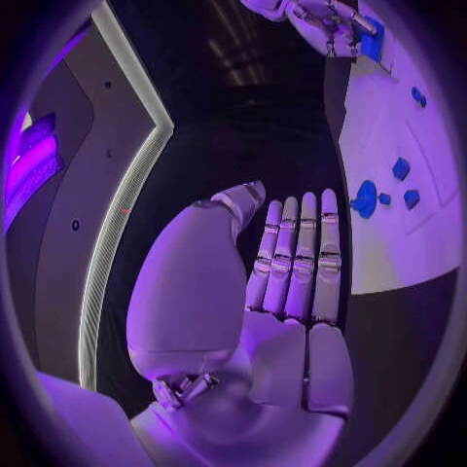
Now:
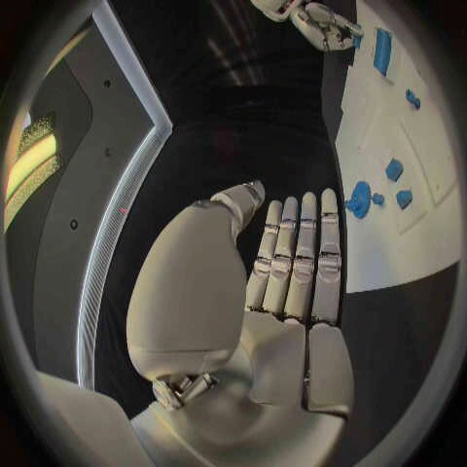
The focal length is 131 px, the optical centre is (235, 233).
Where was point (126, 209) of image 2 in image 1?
[128, 210]
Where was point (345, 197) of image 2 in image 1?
[350, 196]
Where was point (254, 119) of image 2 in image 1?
[255, 118]
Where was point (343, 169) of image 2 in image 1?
[347, 168]
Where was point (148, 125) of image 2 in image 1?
[149, 125]
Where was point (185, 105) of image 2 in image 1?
[186, 105]
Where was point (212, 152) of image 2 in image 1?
[213, 152]
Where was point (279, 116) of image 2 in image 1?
[281, 115]
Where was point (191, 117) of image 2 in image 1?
[192, 117]
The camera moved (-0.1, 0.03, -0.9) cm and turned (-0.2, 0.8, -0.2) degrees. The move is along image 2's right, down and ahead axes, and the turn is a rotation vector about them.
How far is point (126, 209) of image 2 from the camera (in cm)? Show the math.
In image 1: (128, 210)
Lens distortion: too large to triangulate
Depth by eye ≈ 117.2 cm
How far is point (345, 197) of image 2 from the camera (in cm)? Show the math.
In image 1: (350, 196)
Lens distortion: too large to triangulate
Depth by eye ≈ 24.3 cm
